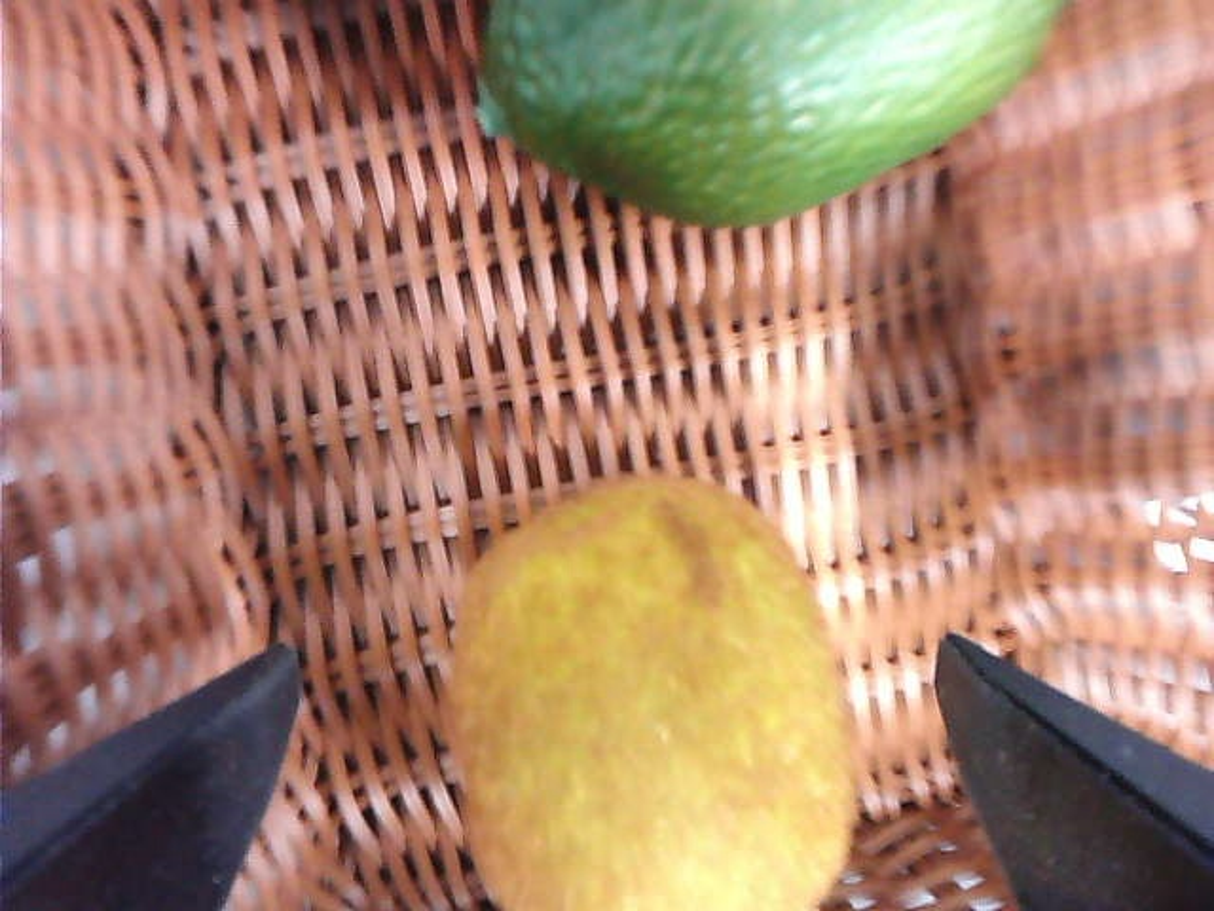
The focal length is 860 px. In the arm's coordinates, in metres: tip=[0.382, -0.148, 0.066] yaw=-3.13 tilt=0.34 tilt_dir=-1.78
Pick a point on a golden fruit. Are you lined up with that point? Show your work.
Golden fruit: at (655, 705)
Spot straight below the gripper: (628, 663)
Error right in the picture ≈ 0.002 m
Error up in the picture ≈ 0.000 m
Picture right, in the arm's axes = (cos(yaw), sin(yaw)) = (cos(-3.13), sin(-3.13)) = (-1.000, -0.012)
Picture up, in the arm's axes = (-sin(yaw), cos(yaw)) = (0.012, -1.000)
Move = error right × picture right + error up × picture up = 0.002 × (-1.000, -0.012) + 0.000 × (0.012, -1.000) = (-0.002, 0.000) m
Goal = tip + move = (0.382, -0.148) + (-0.002, 0.000) = (0.380, -0.148) m
Distance to move = √((-0.002)² + 0.000²) = 0.002 m
Lined up (within 0.02 m)? 0.002 < 0.02, so yes
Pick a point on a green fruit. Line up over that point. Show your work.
Green fruit: at (759, 97)
Spot straight below the gripper: (628, 663)
Error right in the picture ≈ 0.015 m
Error up in the picture ≈ 0.074 m
Picture right, in the arm's axes = (cos(yaw), sin(yaw)) = (cos(-3.13), sin(-3.13)) = (-1.000, -0.012)
Picture up, in the arm's axes = (-sin(yaw), cos(yaw)) = (0.012, -1.000)
Move = error right × picture right + error up × picture up = 0.015 × (-1.000, -0.012) + 0.074 × (0.012, -1.000) = (-0.014, -0.074) m
Goal = tip + move = (0.382, -0.148) + (-0.014, -0.074) = (0.368, -0.222) m
Distance to move = √((-0.014)² + (-0.074)²) = 0.075 m
Already lined up (within 0.02 m)? 0.075 ≥ 0.02, so no
